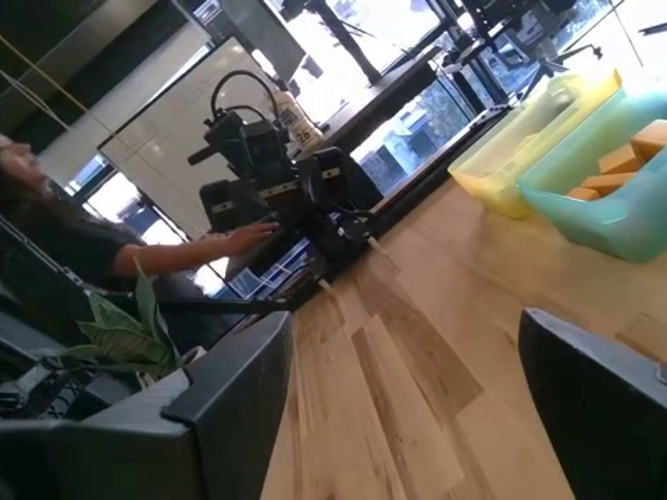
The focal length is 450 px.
Range to the point at [110, 34]? Roughly is fine. Answer in a sentence. Answer: The camera is 322 centimetres from the point at [110, 34].
What's the length of the vector from the point at [328, 427] to the point at [110, 34]? Roughly is fine. Answer in a sentence. Answer: I get 359 centimetres.
the depth at the point at [328, 427]? Roughly is fine. Tell me briefly. Answer: Roughly 44 centimetres.
